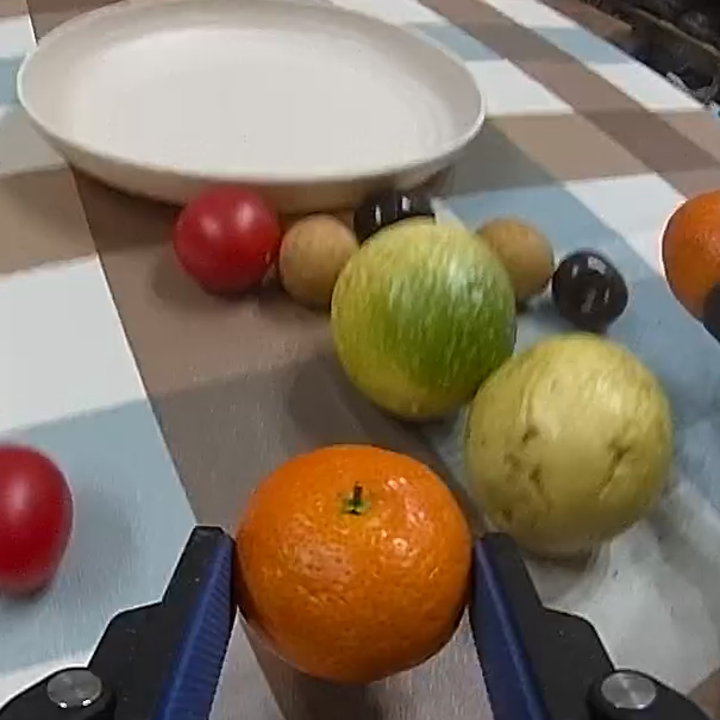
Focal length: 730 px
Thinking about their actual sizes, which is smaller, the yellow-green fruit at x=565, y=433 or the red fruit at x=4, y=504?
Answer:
The red fruit.
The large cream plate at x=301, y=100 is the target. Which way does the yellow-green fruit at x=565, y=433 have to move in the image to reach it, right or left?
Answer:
Left.
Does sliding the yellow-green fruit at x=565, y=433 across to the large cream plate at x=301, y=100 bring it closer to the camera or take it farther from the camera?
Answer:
Farther.
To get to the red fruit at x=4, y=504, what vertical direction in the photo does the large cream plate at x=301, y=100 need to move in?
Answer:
Down.
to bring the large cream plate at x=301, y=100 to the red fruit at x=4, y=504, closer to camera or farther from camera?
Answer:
Closer.
